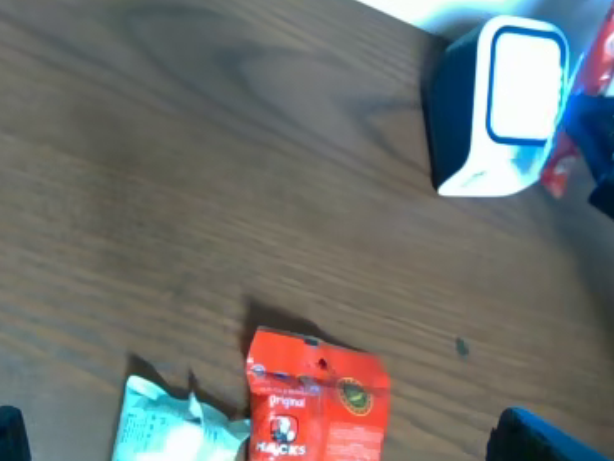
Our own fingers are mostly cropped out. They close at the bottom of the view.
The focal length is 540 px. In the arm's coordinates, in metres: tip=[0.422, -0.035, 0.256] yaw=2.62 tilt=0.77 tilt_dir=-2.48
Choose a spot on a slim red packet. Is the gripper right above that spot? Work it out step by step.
Slim red packet: pixel (319, 385)
Where the gripper would land: (101, 395)
Offset right in the picture ~ 0.133 m
Offset up in the picture ~ 0.008 m
Picture right, in the arm's axes = (cos(yaw), sin(yaw)) = (cos(2.62), sin(2.62)) = (-0.867, 0.498)
Picture up, in the arm's axes = (-sin(yaw), cos(yaw)) = (-0.498, -0.867)
Move = offset right * picture right + offset up * picture up = 0.133 * (-0.867, 0.498) + 0.008 * (-0.498, -0.867) = (-0.119, 0.059) m
Goal = tip + move = (0.422, -0.035) + (-0.119, 0.059) = (0.303, 0.024) m
Distance to move = sqrt((-0.119)**2 + 0.059**2) = 0.133 m
Lined up (within 0.02 m)? 0.133 >= 0.02, so no
